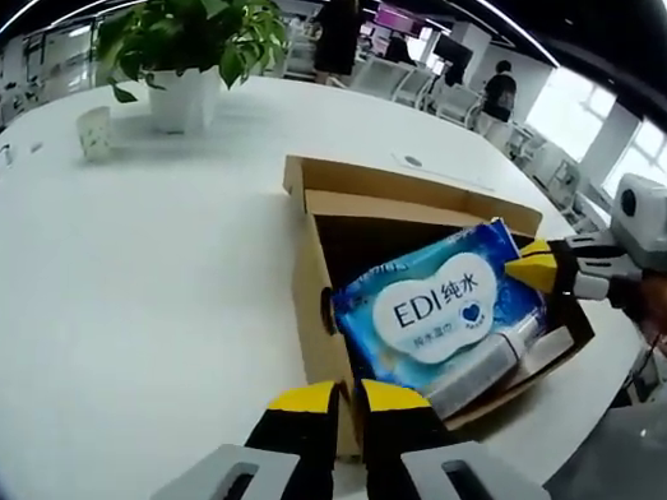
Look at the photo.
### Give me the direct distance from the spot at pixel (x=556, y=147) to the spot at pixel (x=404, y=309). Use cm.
548.1 centimetres

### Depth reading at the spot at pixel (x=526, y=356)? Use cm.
17.5 centimetres

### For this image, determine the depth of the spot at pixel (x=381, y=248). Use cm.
22.4 centimetres

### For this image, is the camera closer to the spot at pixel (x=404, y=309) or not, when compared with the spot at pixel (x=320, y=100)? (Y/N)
Y

